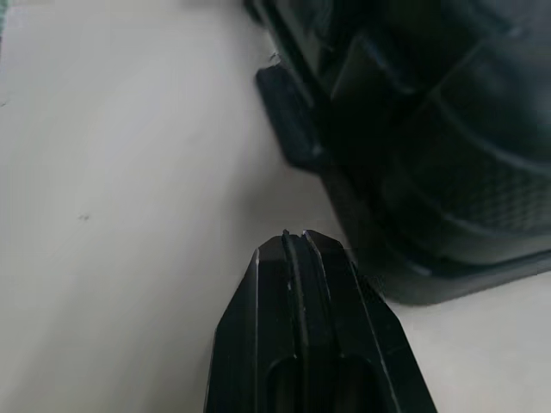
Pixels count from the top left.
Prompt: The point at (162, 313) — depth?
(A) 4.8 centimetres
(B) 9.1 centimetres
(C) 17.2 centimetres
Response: B

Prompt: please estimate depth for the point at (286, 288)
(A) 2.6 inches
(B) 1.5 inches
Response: A

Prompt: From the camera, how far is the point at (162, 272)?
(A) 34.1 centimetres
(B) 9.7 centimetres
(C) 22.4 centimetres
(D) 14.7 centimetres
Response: B

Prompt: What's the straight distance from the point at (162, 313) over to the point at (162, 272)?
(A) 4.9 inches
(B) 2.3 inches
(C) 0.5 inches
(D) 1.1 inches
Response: C

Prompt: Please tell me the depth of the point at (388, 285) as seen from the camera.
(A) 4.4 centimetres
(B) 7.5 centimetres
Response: B

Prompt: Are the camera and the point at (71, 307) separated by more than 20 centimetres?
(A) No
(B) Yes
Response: A

